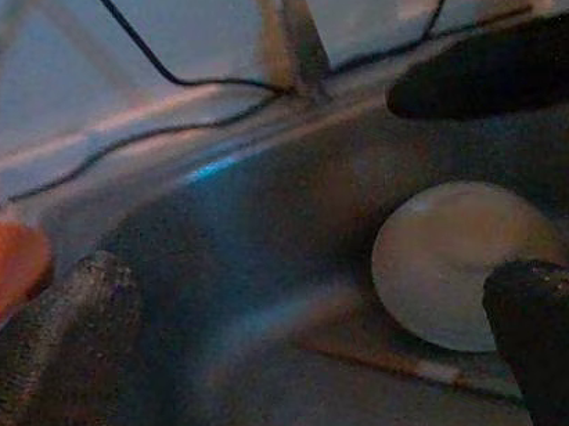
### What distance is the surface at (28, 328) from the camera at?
2.8 in

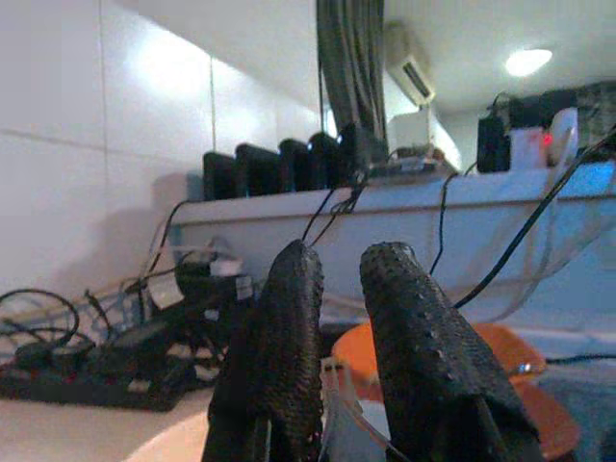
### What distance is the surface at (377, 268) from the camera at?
3.5 in

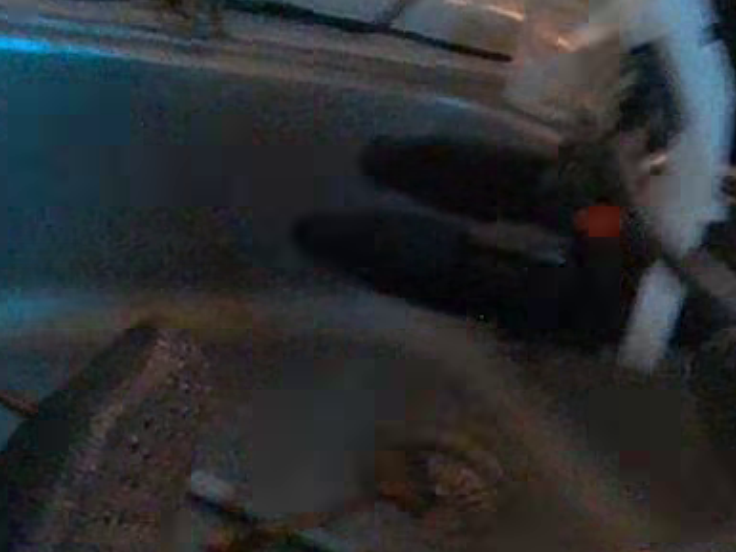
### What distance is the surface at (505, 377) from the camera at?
21.0 in

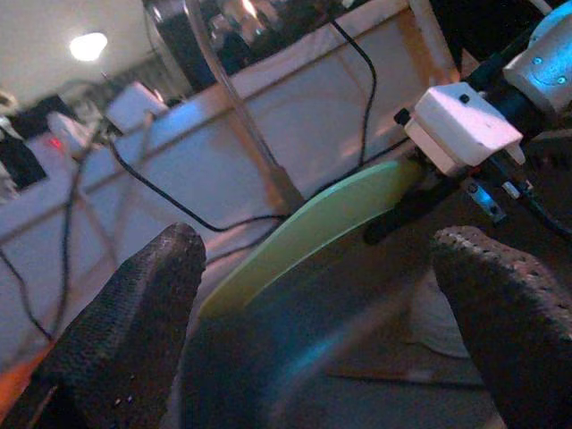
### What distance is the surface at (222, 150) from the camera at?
21.4 in

